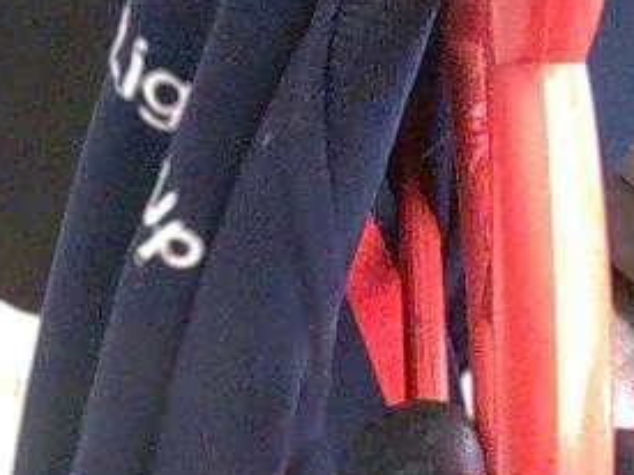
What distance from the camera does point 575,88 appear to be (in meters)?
0.070

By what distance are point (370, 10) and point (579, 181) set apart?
45 mm

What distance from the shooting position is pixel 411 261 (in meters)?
0.123

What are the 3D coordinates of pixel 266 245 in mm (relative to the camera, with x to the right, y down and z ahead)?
(-6, 1, 119)

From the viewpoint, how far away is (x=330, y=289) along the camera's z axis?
12.0 centimetres

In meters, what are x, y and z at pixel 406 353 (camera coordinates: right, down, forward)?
(0.012, 0.016, 0.123)

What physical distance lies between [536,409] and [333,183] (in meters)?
0.057

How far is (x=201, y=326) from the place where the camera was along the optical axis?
128mm

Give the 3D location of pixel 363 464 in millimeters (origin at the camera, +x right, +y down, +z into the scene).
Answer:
(4, 19, 78)

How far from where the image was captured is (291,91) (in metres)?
0.113

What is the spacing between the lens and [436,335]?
0.116 m

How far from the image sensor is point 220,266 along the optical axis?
123 mm

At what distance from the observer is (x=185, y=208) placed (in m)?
0.124

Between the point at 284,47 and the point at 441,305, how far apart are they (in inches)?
1.42

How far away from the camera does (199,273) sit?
0.410 ft
